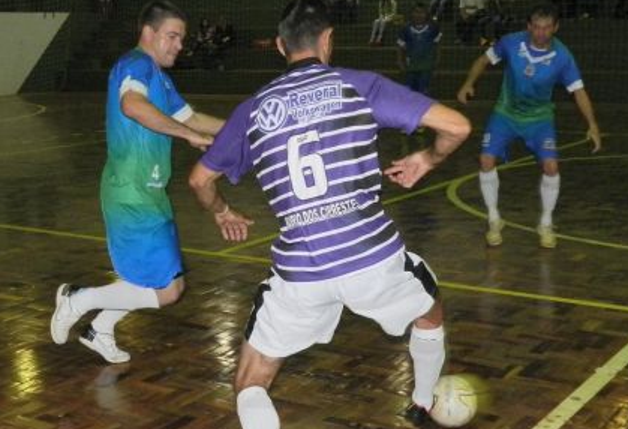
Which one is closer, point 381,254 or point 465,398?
point 381,254

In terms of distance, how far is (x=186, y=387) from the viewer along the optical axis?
5.20 meters

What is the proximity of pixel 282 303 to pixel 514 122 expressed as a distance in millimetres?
5143

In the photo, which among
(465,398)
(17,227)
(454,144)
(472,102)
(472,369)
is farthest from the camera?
(472,102)

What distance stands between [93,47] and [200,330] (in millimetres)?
27759

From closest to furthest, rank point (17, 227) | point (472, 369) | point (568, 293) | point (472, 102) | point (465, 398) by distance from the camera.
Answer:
point (465, 398) < point (472, 369) < point (568, 293) < point (17, 227) < point (472, 102)

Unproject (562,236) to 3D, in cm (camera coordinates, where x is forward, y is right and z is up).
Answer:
(885, 229, -20)

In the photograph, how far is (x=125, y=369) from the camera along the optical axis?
552cm

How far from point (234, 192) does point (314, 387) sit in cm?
688

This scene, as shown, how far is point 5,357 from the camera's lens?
224 inches

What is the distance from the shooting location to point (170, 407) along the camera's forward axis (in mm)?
4919

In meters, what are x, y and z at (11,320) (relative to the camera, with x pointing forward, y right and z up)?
(6.48, -2.05, -0.72)

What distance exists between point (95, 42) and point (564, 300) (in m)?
28.2

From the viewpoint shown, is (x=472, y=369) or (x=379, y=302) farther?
(x=472, y=369)

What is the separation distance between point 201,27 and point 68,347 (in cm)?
2496

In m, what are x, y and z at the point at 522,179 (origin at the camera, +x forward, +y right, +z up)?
(12.30, 2.66, 0.45)

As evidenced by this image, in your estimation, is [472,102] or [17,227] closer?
[17,227]

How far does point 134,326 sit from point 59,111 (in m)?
18.6

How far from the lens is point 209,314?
21.6ft

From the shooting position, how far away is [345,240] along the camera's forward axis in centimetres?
365

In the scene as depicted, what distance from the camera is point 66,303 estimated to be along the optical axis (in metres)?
5.62

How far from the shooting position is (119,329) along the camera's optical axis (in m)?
6.32

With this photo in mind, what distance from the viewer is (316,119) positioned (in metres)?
3.54
